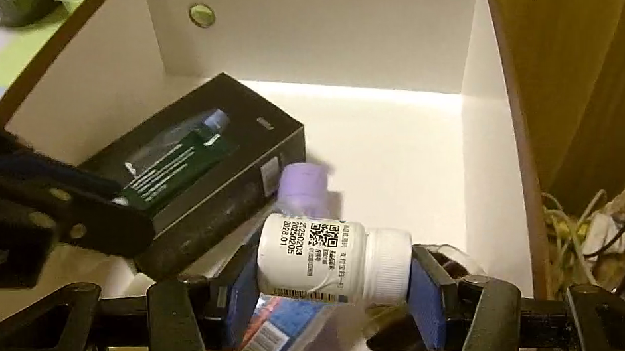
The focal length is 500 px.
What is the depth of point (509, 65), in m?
0.23
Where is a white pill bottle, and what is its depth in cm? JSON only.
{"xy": [309, 259], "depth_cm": 13.4}
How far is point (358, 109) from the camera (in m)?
0.37
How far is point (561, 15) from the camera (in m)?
0.57
